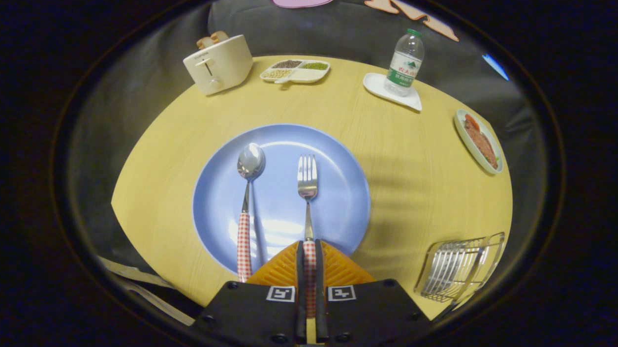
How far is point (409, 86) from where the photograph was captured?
25.0cm

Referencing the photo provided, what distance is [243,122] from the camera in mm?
251

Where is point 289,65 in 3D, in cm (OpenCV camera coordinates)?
(-5.3, -32.6, 32.6)

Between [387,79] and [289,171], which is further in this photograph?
[387,79]

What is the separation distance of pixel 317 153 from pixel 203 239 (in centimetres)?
18.9

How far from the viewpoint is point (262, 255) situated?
0.155 metres

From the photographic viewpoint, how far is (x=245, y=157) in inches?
8.00

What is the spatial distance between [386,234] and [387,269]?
53 millimetres

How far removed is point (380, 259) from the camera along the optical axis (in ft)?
0.505

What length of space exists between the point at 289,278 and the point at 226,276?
0.141 m

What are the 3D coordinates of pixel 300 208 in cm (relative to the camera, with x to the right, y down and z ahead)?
(-0.9, 4.6, 18.1)

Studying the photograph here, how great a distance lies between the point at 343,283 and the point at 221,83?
45.1 cm

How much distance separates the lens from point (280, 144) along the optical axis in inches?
8.52

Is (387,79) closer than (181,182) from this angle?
No

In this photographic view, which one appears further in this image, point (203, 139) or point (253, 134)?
point (203, 139)

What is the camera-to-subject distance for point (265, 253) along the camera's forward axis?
157 mm

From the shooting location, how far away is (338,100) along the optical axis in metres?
0.267

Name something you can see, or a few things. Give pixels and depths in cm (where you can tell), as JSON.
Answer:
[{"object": "blue plate", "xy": [337, 159], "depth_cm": 19.8}, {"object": "spoon", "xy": [248, 193], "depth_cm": 18.3}, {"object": "wire cutlery holder", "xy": [458, 266]}, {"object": "fork", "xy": [307, 180], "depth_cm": 18.7}]
